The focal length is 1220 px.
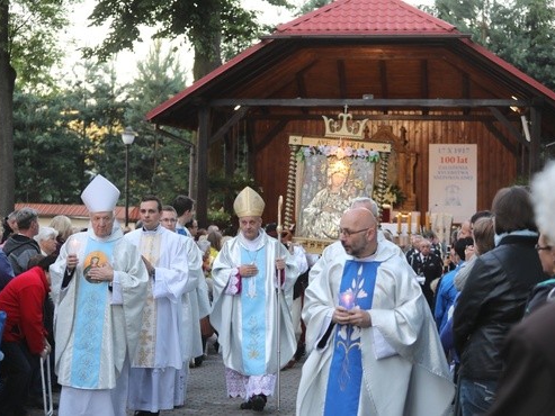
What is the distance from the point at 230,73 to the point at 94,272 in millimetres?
13468

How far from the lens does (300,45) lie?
2314cm

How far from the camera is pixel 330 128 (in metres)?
18.7

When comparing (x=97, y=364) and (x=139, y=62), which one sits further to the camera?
(x=139, y=62)

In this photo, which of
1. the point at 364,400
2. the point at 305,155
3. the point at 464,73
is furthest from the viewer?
the point at 464,73

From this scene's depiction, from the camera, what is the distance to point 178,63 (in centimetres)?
5383

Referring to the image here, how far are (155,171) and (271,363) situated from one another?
127 ft

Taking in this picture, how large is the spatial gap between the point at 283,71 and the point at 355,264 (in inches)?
696

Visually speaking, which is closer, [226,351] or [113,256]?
[113,256]

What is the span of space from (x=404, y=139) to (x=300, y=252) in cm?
1361

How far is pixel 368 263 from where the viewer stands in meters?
7.81

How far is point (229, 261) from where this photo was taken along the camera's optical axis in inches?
496

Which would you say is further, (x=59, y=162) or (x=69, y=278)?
(x=59, y=162)

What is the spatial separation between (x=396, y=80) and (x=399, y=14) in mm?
4256

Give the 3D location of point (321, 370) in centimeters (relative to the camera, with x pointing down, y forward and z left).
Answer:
(105, 786, -28)

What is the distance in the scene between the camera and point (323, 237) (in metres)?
17.7

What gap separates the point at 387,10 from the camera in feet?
75.0

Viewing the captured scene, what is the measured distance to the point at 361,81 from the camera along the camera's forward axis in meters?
27.0

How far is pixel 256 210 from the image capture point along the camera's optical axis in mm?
12436

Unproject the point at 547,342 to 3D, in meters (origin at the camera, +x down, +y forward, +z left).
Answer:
(0.31, 2.82, -0.62)

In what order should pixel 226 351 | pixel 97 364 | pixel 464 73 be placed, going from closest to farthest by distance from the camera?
pixel 97 364, pixel 226 351, pixel 464 73

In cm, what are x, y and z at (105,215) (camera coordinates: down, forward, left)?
(6, 984, 140)

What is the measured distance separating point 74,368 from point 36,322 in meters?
0.91
